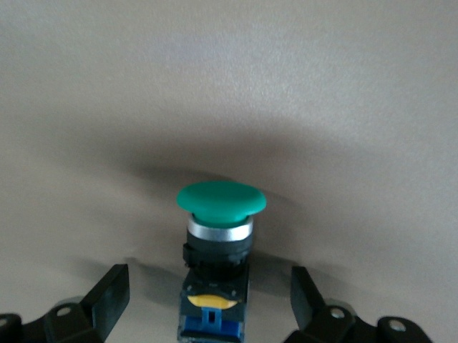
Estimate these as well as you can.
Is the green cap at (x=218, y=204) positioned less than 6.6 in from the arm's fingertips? yes
